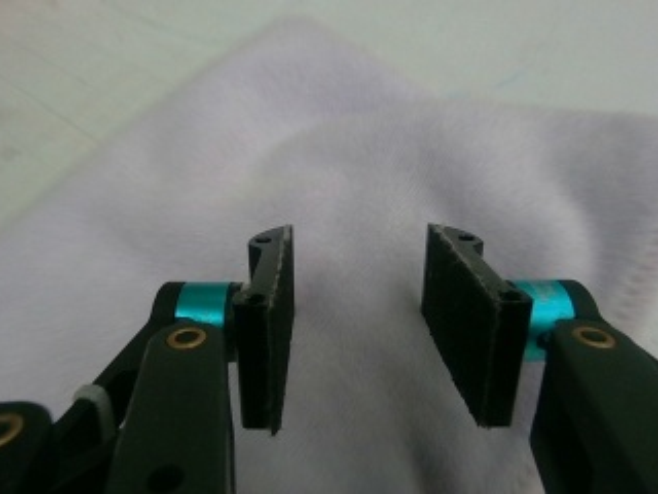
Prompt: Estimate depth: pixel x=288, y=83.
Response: That's 19.7 cm.

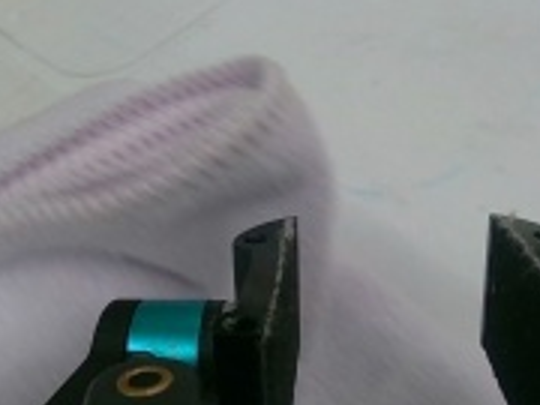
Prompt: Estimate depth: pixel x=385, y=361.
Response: That's 16.4 cm.

